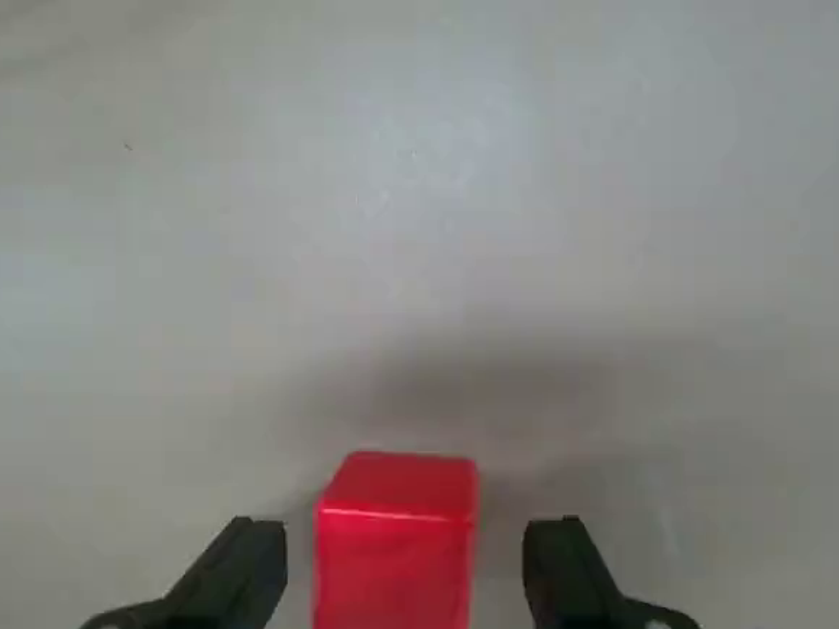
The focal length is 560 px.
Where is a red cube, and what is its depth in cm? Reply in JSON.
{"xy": [394, 557], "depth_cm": 16.0}
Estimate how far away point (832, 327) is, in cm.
19.7
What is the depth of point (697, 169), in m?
0.191
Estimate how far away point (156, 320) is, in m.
0.209
